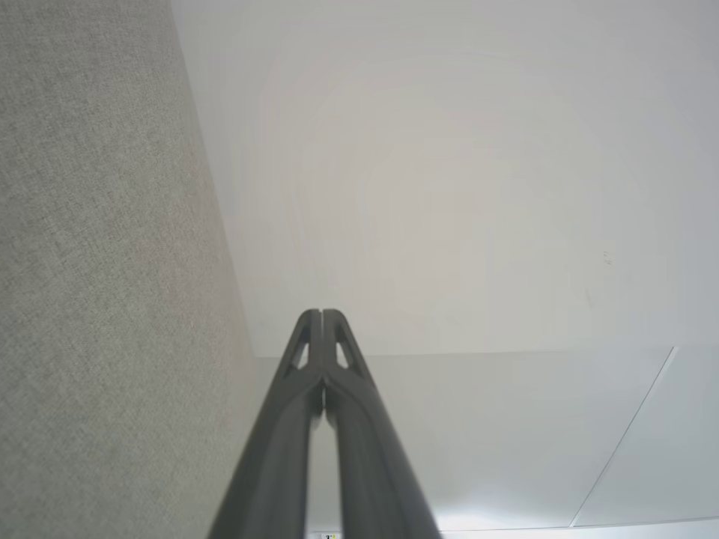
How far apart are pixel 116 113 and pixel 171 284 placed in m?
0.120

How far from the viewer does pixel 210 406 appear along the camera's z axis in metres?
0.322

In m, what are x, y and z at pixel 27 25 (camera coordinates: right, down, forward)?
(-0.146, -0.108, 0.140)

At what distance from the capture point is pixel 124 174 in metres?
0.208

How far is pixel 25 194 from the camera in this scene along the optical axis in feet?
0.457

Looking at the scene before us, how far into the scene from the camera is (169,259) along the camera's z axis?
258 mm

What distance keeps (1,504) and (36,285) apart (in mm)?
88

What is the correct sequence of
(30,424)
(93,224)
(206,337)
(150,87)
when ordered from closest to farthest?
(30,424)
(93,224)
(150,87)
(206,337)

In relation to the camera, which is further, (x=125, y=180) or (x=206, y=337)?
(x=206, y=337)

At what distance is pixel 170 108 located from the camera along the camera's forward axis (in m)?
0.274

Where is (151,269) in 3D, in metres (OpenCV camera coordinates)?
(-0.139, 0.000, 0.234)

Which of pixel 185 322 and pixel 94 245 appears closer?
pixel 94 245

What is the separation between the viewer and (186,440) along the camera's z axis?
27.7cm

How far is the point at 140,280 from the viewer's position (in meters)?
0.219

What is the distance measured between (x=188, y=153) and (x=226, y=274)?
136mm

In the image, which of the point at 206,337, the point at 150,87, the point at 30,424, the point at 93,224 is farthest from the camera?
the point at 206,337

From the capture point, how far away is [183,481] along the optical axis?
0.884ft

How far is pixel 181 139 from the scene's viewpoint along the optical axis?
0.293 meters

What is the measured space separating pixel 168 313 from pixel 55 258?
104mm

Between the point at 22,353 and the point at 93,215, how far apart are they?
0.076 metres

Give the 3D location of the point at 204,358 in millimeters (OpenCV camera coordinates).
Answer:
(-135, 78, 311)

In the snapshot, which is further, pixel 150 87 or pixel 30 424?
pixel 150 87

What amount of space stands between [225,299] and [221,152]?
1.035 ft
